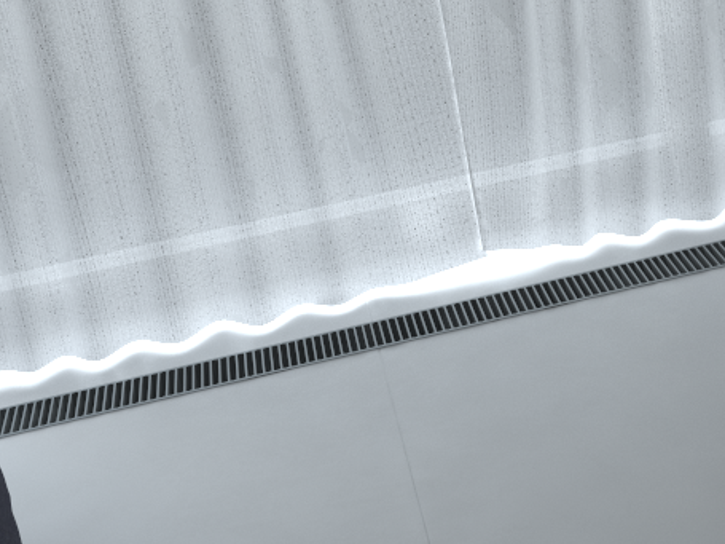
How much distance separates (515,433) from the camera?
7.87 ft

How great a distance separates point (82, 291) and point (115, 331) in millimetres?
118

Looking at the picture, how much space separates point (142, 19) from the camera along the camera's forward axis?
2.67 m

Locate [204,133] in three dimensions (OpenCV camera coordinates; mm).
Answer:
(-303, -269, 2757)

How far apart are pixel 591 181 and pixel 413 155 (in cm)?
39

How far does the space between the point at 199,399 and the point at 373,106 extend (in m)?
0.63

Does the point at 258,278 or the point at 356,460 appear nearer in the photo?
the point at 356,460

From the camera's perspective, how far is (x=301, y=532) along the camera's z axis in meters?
2.28

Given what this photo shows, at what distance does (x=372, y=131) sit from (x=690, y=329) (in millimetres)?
720

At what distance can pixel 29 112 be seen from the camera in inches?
108

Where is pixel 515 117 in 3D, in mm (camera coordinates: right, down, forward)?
(304, -306, 2793)

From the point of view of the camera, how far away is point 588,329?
2.66 meters

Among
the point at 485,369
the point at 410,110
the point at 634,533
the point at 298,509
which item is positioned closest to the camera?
the point at 634,533

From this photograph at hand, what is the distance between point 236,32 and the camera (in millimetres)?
2697

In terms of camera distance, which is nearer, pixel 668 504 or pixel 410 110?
pixel 668 504

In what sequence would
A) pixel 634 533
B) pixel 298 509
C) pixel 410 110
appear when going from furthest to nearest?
pixel 410 110 → pixel 298 509 → pixel 634 533

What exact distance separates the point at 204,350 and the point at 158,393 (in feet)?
0.53

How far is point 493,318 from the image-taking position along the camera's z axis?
2760 mm

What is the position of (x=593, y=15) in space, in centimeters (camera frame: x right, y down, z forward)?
(46, -51, 278)

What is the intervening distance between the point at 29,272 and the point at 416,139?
0.78 metres

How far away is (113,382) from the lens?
9.29 feet

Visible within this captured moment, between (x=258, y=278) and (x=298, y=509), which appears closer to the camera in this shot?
(x=298, y=509)

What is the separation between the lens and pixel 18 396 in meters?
2.86
